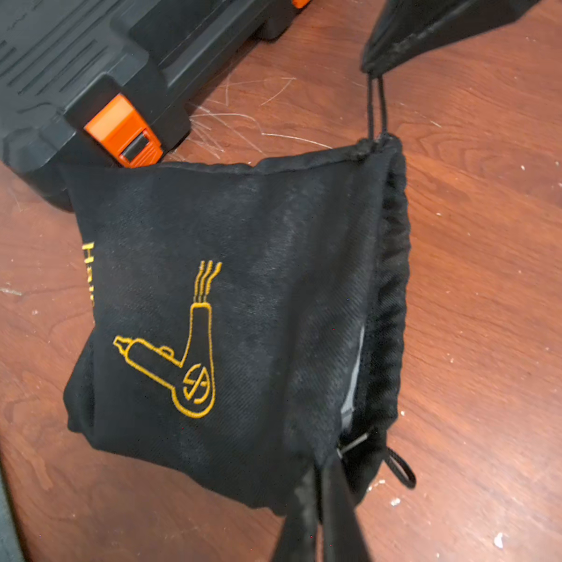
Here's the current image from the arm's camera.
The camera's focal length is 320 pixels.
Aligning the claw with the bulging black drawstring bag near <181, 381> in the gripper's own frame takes 76 mm left and 30 mm down.
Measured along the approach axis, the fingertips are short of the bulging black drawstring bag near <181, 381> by 68 mm.
